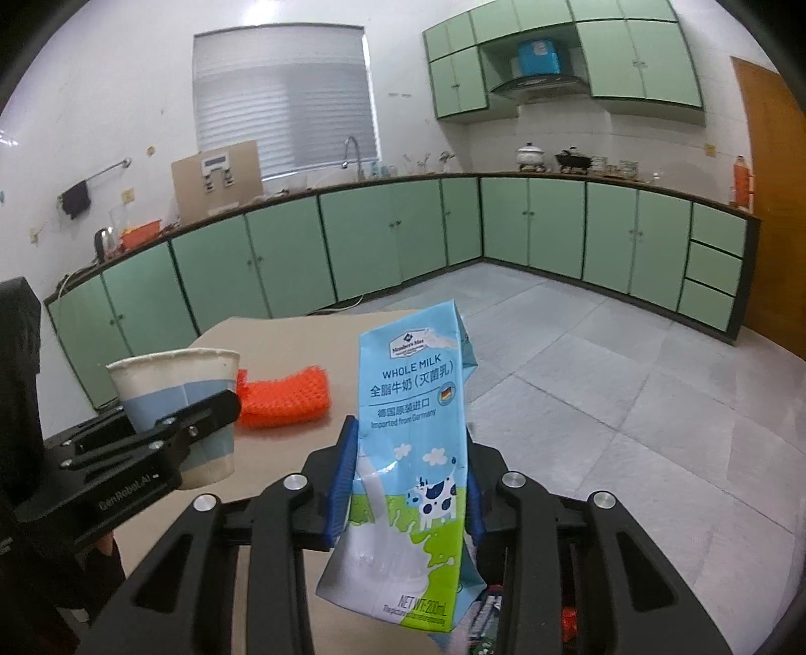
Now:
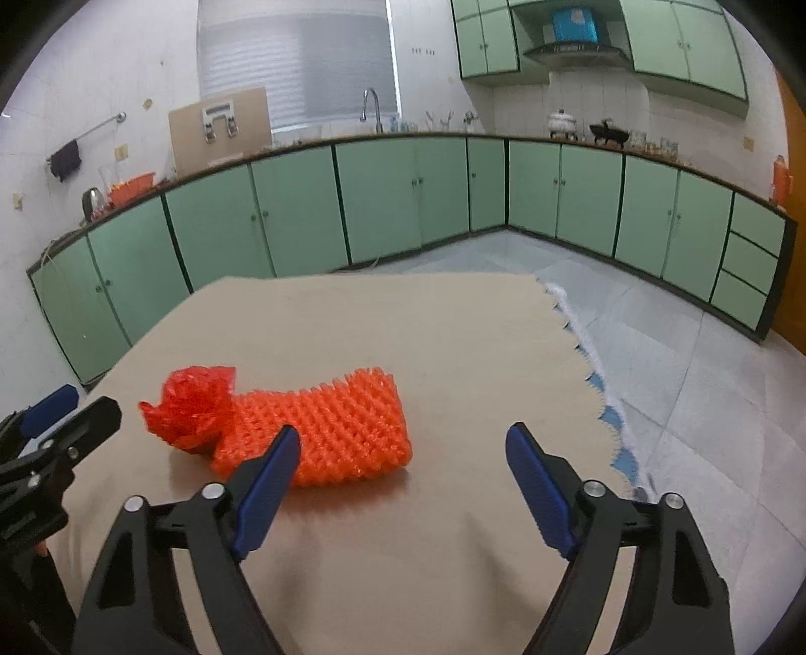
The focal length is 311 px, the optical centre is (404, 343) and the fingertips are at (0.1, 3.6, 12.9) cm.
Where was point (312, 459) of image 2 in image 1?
[278, 407]
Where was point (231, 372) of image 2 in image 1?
[244, 372]
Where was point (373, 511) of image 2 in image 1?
[301, 434]
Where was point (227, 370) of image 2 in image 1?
[242, 370]
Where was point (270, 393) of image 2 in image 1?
[265, 381]
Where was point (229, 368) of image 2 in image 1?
[243, 370]
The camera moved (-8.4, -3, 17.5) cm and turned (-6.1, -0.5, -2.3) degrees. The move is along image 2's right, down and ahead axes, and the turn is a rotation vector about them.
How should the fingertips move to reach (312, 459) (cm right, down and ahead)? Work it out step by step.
Match in image 1: (278, 407)
Lens distortion: small
With the camera's turn undone = (278, 407) rotated by (6.1, 0.5, 2.3) degrees = (281, 368)
Shift in y = 368 − 459 = -91 px
Pixels from centre = 368 − 343 = 25 px
Depth = (focal length × move down − pixels from centre × move ahead) ÷ shift = (311 × (-3) − 25 × 17.5) ÷ (-91) = (-933 − 437.5) ÷ (-91) = -1370.5 ÷ (-91) = 15.1 cm
Right of the camera ≈ -4.9 cm
Down from the camera ≈ 6.1 cm
Offset = (right, down, depth) − fingertips = (-4.9, 6.1, 15.1) − (0.1, 3.6, 12.9) = (-5.0, 2.5, 2.2) cm
If I closed now, would that point be between the fingertips? no
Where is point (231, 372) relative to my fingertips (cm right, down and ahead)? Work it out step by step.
Match in image 1: (244, 372)
Lens distortion: large, but it has little effect on this depth
With the camera's turn undone = (244, 372) rotated by (6.1, 0.5, 2.3) degrees = (248, 332)
Shift in y = 332 − 372 = -40 px
Pixels from centre = 332 − 343 = -11 px
Depth = (focal length × move down − pixels from centre × move ahead) ÷ shift = (311 × (-3) − (-11) × 17.5) ÷ (-40) = (-933 − (-192.5)) ÷ (-40) = -740.5 ÷ (-40) = 18.5 cm
Right of the camera ≈ -11.6 cm
Down from the camera ≈ 1.9 cm
Offset = (right, down, depth) − fingertips = (-11.6, 1.9, 18.5) − (0.1, 3.6, 12.9) = (-11.7, -1.7, 5.6) cm
If I closed now, would that point be between the fingertips? no
